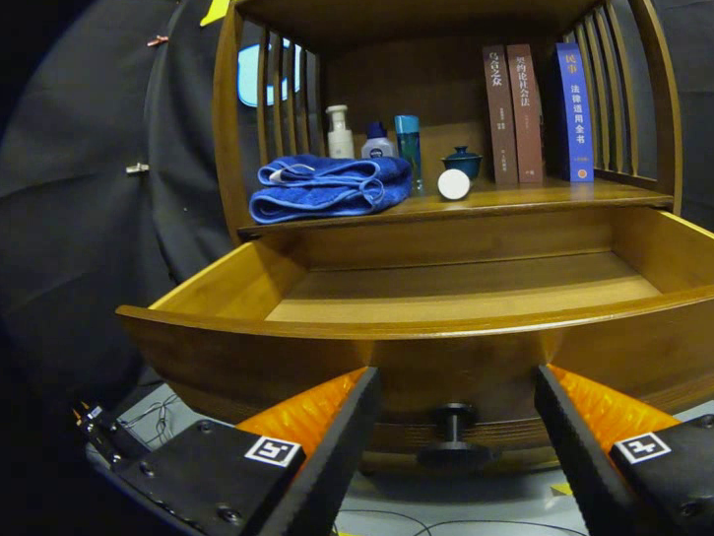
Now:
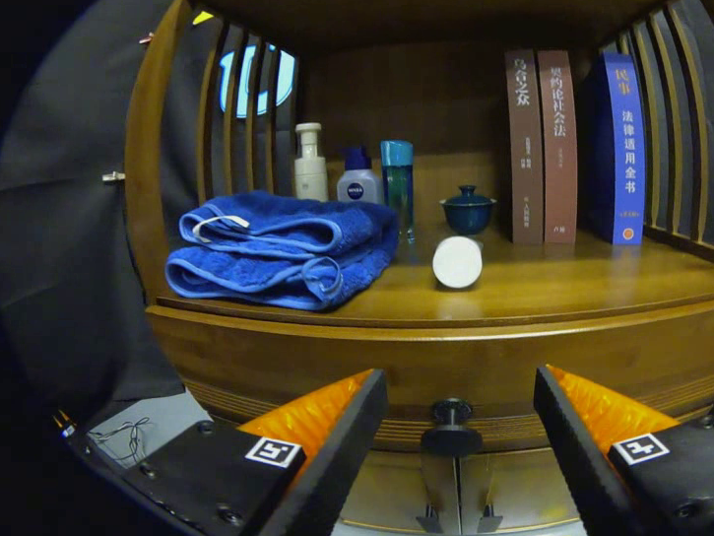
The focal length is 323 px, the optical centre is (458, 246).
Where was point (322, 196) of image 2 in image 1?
[352, 157]
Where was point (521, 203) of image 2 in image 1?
[499, 154]
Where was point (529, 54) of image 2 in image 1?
[500, 48]
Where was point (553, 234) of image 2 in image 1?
[526, 176]
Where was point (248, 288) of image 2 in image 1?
[319, 206]
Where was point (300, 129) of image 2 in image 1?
[331, 110]
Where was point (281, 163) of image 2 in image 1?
[313, 137]
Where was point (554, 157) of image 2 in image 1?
[522, 121]
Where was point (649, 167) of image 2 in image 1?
[596, 125]
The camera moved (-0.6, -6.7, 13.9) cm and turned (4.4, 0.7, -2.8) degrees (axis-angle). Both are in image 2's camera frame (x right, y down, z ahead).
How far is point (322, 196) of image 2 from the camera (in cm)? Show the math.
Same point in image 1: (352, 157)
Lens distortion: too large to triangulate
Depth by eye ≈ 39.8 cm
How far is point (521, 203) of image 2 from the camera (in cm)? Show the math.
Same point in image 1: (499, 154)
Lens distortion: too large to triangulate
Depth by eye ≈ 35.7 cm
